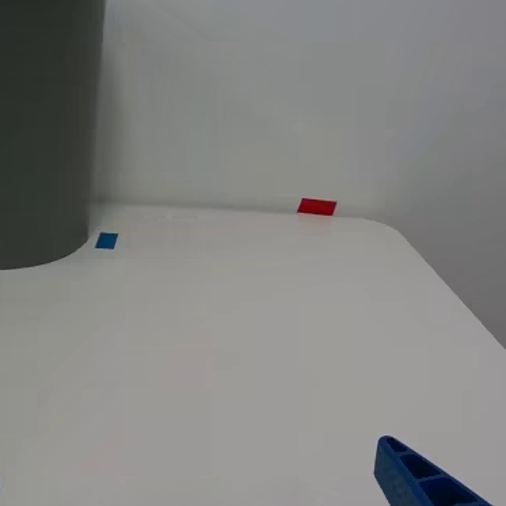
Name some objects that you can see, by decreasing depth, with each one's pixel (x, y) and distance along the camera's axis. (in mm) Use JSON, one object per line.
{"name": "red tape piece", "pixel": [307, 205], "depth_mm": 644}
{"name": "blue tape piece", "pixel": [106, 240], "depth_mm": 540}

